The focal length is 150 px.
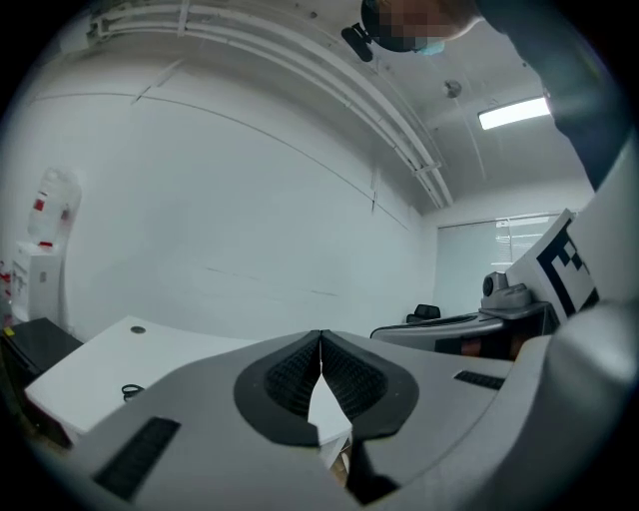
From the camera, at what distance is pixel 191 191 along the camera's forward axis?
0.72 meters

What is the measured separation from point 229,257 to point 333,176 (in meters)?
1.12

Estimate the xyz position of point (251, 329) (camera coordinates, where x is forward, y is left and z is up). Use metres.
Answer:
(0.869, 0.435, -0.479)

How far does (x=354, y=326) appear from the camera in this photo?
1344 millimetres

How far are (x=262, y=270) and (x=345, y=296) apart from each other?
759mm

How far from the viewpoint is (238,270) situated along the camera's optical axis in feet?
2.85

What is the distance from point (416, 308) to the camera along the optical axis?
175.6cm

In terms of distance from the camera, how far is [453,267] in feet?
5.71

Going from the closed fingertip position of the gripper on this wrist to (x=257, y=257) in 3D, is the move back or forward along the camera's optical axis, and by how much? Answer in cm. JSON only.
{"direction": "forward", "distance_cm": 82.5}

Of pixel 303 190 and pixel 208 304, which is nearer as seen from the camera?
pixel 208 304

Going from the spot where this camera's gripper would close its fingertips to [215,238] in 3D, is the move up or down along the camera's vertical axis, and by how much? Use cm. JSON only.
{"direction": "up", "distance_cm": 16.1}

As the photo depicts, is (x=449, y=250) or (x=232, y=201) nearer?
(x=232, y=201)

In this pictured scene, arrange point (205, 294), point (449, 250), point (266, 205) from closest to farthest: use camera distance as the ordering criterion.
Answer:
1. point (205, 294)
2. point (266, 205)
3. point (449, 250)

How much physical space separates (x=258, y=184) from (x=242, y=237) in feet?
1.27

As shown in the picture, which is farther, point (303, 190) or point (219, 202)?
point (303, 190)

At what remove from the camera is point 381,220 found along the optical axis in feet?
5.42

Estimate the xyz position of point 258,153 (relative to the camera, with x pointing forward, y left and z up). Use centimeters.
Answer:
(93.7, 44.3, 75.5)

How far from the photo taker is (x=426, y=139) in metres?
1.51

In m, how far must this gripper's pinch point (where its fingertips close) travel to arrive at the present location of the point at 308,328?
1.10

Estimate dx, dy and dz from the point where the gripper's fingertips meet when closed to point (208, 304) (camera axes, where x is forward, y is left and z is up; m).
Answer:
(0.644, 0.661, -0.238)

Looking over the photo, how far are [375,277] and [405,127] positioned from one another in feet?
5.24

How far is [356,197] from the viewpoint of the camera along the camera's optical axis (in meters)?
1.45

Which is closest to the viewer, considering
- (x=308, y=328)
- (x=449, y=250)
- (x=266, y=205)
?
(x=266, y=205)

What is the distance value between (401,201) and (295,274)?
6.250ft

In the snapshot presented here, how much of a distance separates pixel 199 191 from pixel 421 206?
3082 millimetres

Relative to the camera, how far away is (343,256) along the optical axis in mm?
1316

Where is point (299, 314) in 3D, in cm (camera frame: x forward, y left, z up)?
(106.1, 14.4, -43.5)
